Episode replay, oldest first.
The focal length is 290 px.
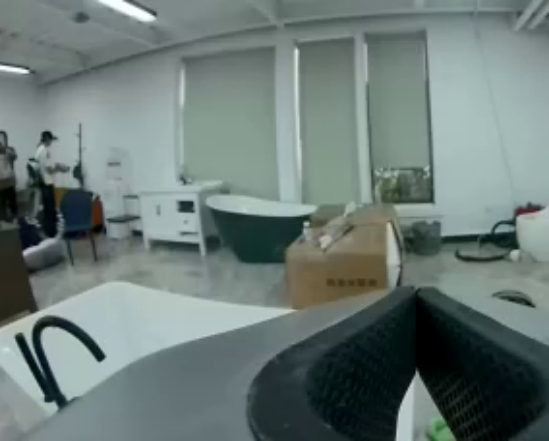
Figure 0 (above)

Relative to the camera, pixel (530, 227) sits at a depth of 6.5 ft.
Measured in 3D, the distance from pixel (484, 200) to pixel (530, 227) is 2.5 ft.
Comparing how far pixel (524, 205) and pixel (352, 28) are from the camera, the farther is pixel (352, 28).
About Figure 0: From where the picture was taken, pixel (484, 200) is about 8.7 ft away.
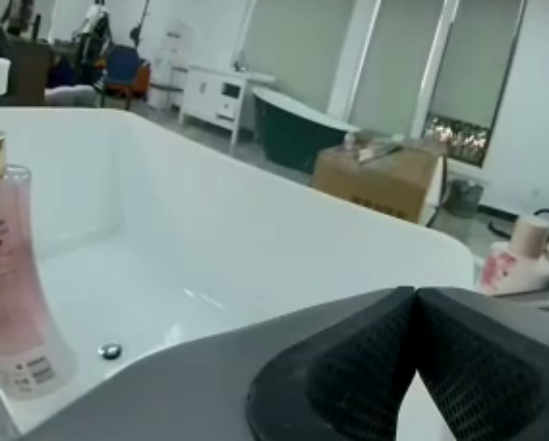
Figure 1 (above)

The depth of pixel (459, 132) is 8.3 ft.
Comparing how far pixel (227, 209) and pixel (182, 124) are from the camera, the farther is pixel (182, 124).
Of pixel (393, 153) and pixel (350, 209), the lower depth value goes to pixel (350, 209).
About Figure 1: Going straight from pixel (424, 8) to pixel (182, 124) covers 10.6 ft.
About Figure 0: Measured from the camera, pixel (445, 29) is 7.9 ft away.
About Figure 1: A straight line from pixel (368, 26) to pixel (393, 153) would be 6.5 ft long.
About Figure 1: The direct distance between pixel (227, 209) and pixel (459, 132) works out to 8.8 ft.
